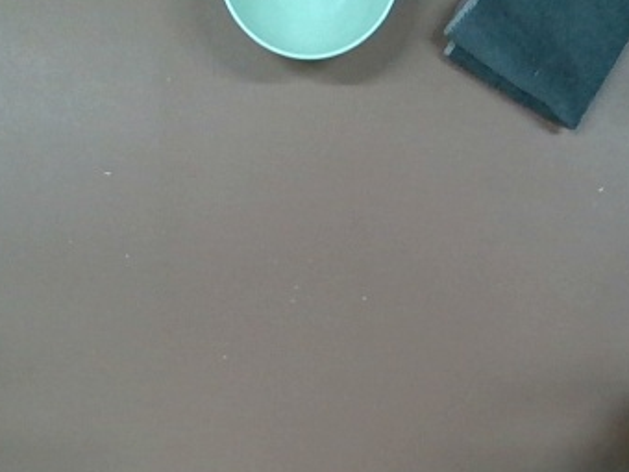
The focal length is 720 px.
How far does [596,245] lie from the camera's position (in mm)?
544

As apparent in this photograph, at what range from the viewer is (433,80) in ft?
1.777

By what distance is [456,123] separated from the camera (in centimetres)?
54.3

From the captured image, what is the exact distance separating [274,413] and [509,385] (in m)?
0.187

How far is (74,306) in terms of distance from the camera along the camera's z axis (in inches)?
22.03

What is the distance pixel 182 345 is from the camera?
0.558 meters

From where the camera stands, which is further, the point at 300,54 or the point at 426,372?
the point at 426,372

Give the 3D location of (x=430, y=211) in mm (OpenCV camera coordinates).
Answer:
(88, -17, 546)

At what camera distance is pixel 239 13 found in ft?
1.643

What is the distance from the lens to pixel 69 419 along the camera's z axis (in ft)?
1.853

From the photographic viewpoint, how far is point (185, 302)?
0.556m

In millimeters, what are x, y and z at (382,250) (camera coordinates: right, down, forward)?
(52, 12, 549)

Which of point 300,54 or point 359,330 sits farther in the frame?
point 359,330

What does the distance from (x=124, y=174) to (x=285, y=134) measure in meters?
0.126

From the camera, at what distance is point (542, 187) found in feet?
1.781

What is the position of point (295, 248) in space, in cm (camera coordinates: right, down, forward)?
(-1.5, 1.1, 55.2)

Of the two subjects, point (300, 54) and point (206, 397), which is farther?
point (206, 397)

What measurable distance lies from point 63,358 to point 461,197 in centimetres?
33.4

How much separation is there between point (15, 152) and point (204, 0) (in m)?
0.181

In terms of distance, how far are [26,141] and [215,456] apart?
0.282m

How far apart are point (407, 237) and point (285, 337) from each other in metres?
0.122
